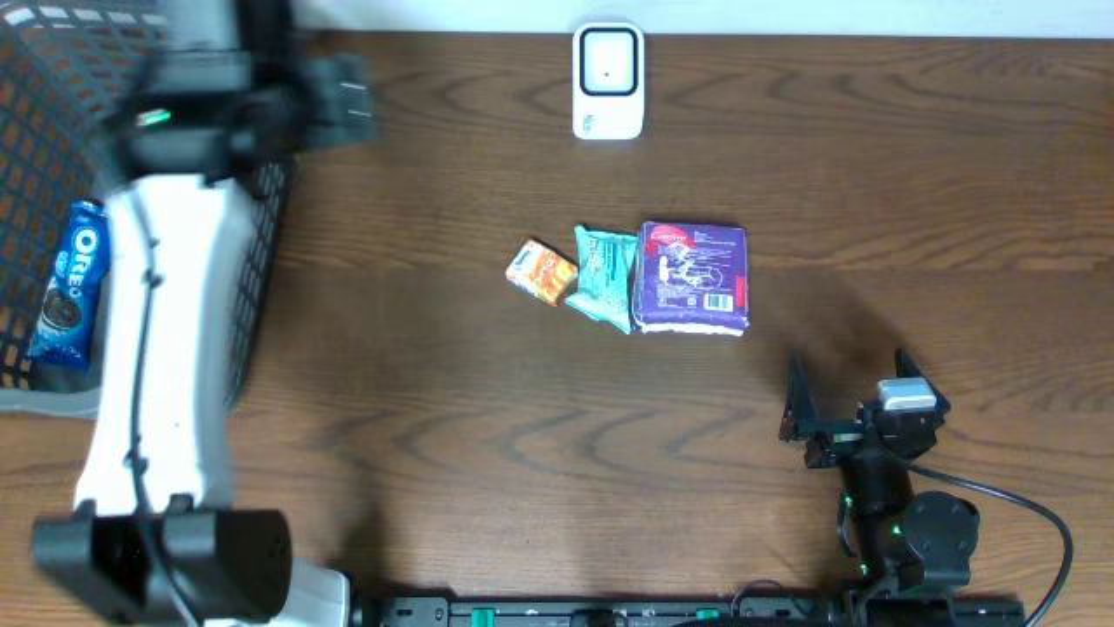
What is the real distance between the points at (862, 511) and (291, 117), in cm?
56.8
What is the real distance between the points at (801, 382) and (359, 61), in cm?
47.5
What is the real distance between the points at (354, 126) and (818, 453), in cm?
48.5
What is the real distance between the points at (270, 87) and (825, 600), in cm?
62.8
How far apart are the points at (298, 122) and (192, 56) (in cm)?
10.1
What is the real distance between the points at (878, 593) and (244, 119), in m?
0.590
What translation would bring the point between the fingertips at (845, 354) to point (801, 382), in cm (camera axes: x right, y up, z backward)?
-5.1, -2.4, 3.0
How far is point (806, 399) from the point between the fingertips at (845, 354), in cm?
7.8
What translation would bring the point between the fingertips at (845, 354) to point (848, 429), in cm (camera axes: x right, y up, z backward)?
-2.1, -6.2, 6.6
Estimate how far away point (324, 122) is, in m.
0.627
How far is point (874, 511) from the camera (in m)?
0.678
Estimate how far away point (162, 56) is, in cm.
49.4
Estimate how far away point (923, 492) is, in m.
0.606
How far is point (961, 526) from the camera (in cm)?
59.5
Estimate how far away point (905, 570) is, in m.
0.616
